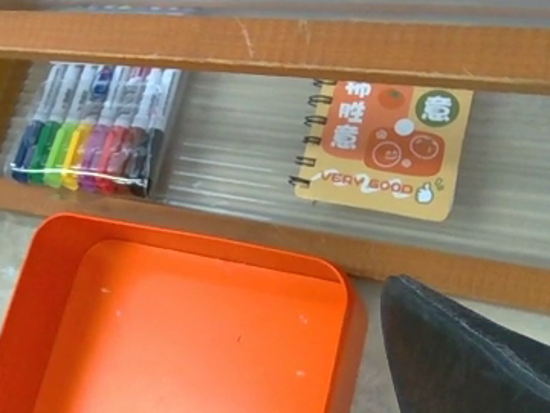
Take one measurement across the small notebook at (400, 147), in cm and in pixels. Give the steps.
Actual size: about 7.8 cm
Edges: (311, 132), (459, 157)
Size in pixels = sqrt((459 - 311)^2 + (157 - 132)^2) = 150 px
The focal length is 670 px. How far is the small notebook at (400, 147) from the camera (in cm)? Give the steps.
Depth = focal length * actual size / size in pixels = 670 * 7.8 / 150 = 34.8 cm
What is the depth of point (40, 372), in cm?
40.8
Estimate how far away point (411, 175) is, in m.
0.343
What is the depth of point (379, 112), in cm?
36.0
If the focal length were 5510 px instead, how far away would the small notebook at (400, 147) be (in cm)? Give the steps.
Depth = focal length * actual size / size in pixels = 5510 * 7.8 / 150 = 286.5 cm
